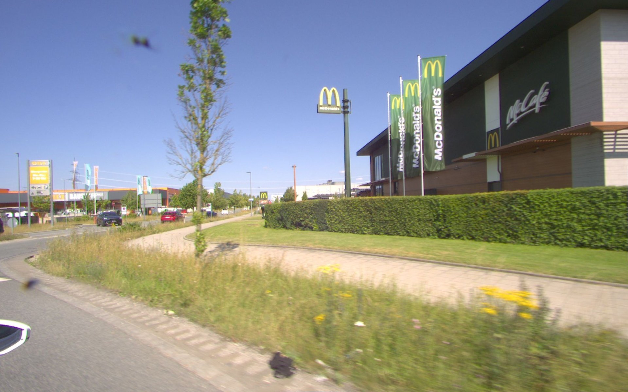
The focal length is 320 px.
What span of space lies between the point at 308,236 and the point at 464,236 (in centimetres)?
593

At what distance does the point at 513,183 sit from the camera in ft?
60.3

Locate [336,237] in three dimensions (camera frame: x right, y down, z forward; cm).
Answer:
(89, 139, 1296)

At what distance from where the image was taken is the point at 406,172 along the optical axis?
23.1m

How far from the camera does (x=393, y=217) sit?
13.3 meters

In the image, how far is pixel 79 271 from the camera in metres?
7.40

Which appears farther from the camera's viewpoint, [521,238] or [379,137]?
[379,137]

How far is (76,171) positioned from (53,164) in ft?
62.5

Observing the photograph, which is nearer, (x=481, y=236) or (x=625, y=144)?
(x=481, y=236)

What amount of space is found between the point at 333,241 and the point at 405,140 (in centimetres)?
1413

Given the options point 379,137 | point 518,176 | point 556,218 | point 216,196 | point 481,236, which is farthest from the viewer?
point 216,196

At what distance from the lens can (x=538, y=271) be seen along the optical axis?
6391 millimetres

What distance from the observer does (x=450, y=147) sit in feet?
83.0

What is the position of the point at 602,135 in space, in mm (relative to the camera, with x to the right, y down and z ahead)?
(11726, -2614, 13062)

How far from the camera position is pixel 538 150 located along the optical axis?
54.1 feet

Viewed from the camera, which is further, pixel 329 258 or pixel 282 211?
pixel 282 211

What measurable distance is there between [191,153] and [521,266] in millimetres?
7293

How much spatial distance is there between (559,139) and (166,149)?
54.1 ft

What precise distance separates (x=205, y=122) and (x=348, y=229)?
9.60 metres

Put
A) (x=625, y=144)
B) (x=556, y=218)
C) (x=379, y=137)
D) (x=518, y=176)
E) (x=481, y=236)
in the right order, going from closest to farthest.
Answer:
(x=556, y=218)
(x=481, y=236)
(x=625, y=144)
(x=518, y=176)
(x=379, y=137)

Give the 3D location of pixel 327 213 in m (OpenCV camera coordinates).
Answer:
(0.64, 0.53, 15.88)

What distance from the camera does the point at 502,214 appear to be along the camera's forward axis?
10436 millimetres

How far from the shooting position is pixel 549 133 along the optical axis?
15671mm
